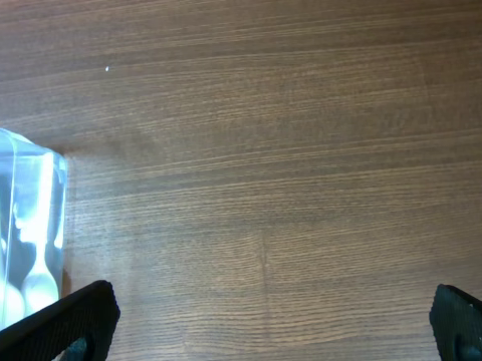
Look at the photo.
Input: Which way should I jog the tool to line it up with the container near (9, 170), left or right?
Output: left
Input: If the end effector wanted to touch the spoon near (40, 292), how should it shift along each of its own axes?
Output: 210 millimetres left, then 141 millimetres down, then 148 millimetres forward
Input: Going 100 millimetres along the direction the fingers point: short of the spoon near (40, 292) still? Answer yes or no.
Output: yes
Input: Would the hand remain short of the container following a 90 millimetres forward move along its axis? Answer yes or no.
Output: yes
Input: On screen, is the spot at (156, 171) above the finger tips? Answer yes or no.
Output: yes
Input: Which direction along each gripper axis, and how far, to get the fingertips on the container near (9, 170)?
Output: 254 millimetres left, then 50 millimetres down, then 210 millimetres forward
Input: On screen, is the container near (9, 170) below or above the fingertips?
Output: above
